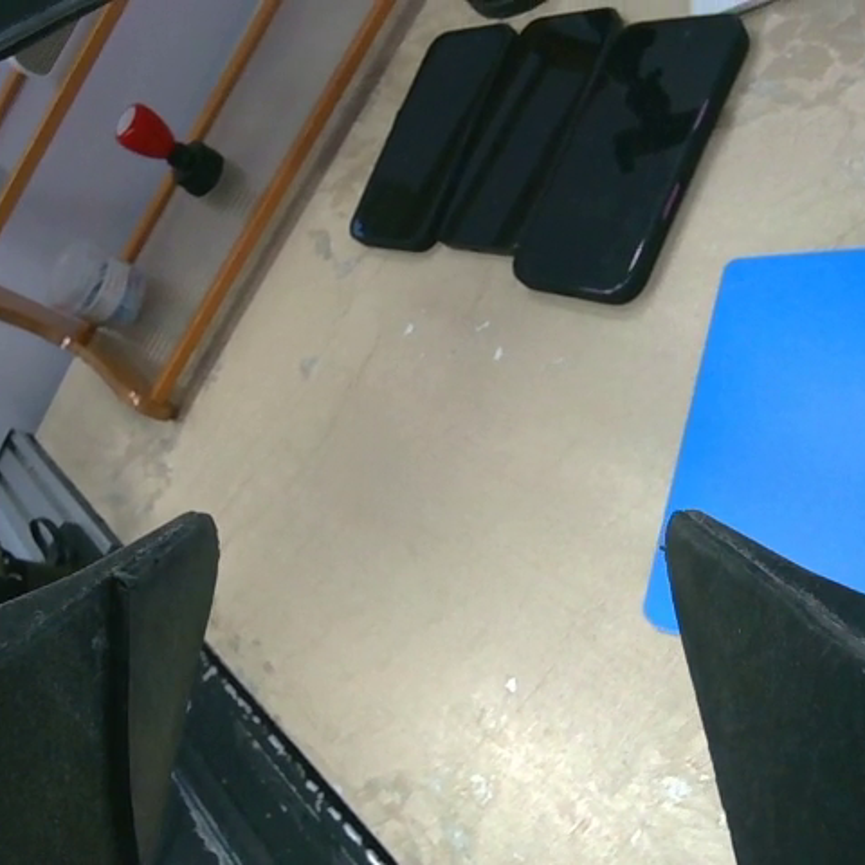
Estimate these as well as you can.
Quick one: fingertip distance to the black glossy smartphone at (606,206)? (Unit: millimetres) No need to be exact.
Roughly 274 mm
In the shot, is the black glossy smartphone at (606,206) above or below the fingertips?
Above
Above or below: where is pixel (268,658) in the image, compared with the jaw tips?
Below
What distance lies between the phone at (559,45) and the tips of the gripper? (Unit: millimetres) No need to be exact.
Roughly 378 mm
